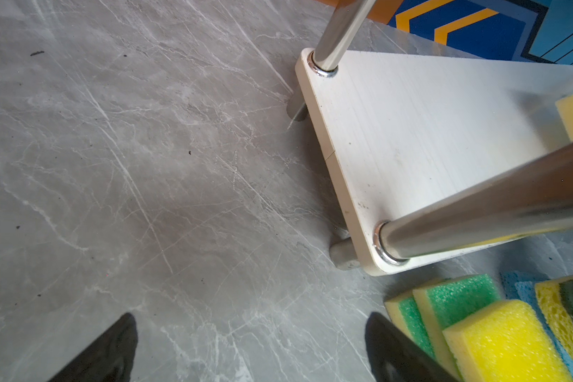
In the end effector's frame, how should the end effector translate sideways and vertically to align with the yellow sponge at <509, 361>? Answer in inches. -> right by 6.7 and down by 2.9
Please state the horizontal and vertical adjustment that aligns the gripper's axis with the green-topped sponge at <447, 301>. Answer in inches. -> right by 6.3 and down by 2.8
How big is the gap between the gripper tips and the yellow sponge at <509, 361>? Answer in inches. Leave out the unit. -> 7.4
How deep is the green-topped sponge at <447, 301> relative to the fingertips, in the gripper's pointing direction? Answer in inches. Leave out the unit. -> 2.8
